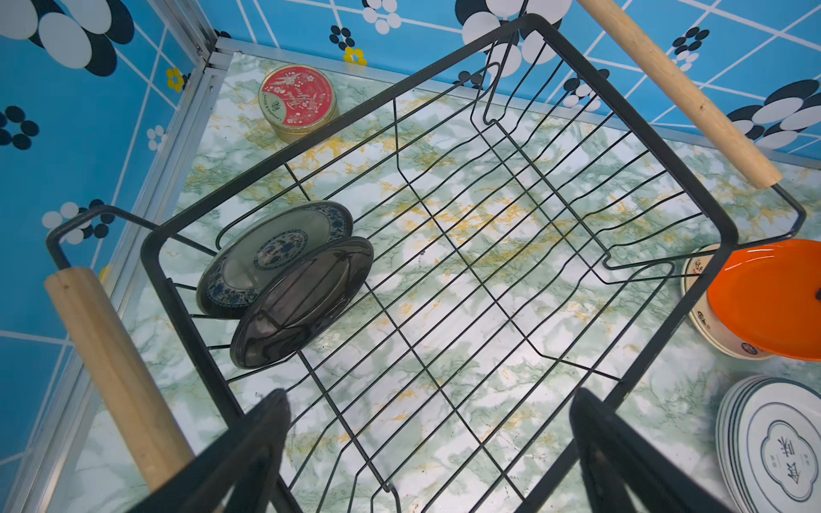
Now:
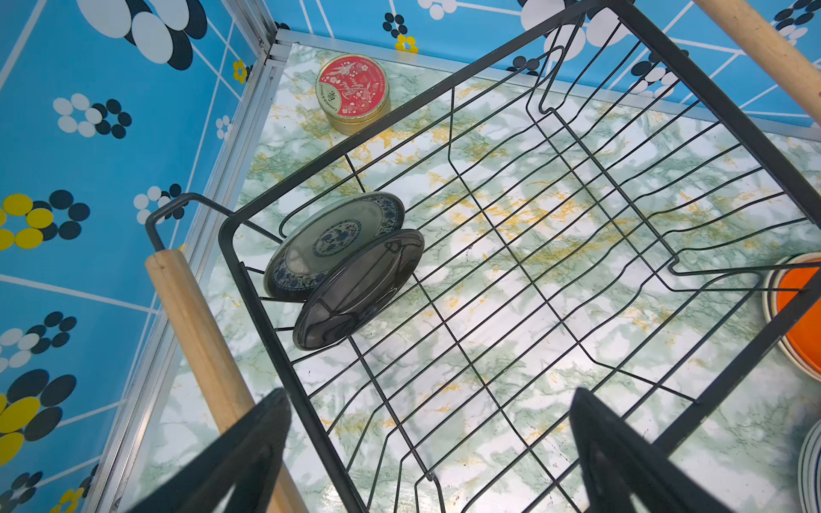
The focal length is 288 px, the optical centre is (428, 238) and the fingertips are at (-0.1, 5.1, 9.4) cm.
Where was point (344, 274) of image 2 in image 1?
[292, 287]
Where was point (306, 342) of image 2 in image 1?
[246, 360]
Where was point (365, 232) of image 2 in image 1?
[312, 242]
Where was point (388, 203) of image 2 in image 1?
[334, 212]
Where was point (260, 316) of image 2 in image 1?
[190, 335]
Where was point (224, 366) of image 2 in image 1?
[141, 388]
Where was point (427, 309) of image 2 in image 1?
[380, 317]
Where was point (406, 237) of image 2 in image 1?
[351, 244]
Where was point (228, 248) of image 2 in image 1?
[153, 264]
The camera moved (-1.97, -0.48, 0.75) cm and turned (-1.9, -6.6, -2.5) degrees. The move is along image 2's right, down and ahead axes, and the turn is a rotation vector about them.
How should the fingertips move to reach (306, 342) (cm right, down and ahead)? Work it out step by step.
In image 1: (246, 360)
Lens distortion: small
Without the rotation = (246, 360) rotated by (1.9, 6.6, 2.5) degrees = (287, 335)
Parallax in x = 287 - 306 = -19 px
Pixels from centre = 287 - 428 = -141 px
Depth = (focal length × move right - pixels from centre × move ahead) / parallax = (288 × (-1.97) - (-141) × 0.75) / (-19) = (-567.36 - (-105.75)) / (-19) = -461.61 / (-19) = 24.3 cm
Right of the camera ≈ -10.3 cm
Down from the camera ≈ 8.3 cm
From the fingertips = (right, down, depth) - fingertips = (-10.3, 8.3, 24.3) - (-0.1, 5.1, 9.4) = (-10.2, 3.2, 14.9) cm
Between the fingers? no
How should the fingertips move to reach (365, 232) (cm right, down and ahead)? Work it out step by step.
In image 1: (312, 242)
Lens distortion: small
Without the rotation = (312, 242) rotated by (1.9, 6.6, 2.5) degrees = (349, 228)
Parallax in x = 349 - 365 = -16 px
Pixels from centre = 349 - 428 = -79 px
Depth = (focal length × move right - pixels from centre × move ahead) / parallax = (288 × (-1.97) - (-79) × 0.75) / (-16) = (-567.36 - (-59.25)) / (-16) = -508.11 / (-16) = 31.8 cm
Right of the camera = (x - centre x) × depth / focal length = (365 - 428) × 31.8 / 288 = -7.0 cm
Down from the camera = (y - centre y) × depth / focal length = (232 - 238) × 31.8 / 288 = -0.7 cm
From the fingertips = (right, down, depth) - fingertips = (-7.0, -0.7, 31.8) - (-0.1, 5.1, 9.4) = (-6.9, -5.8, 22.4) cm
Between the fingers? no
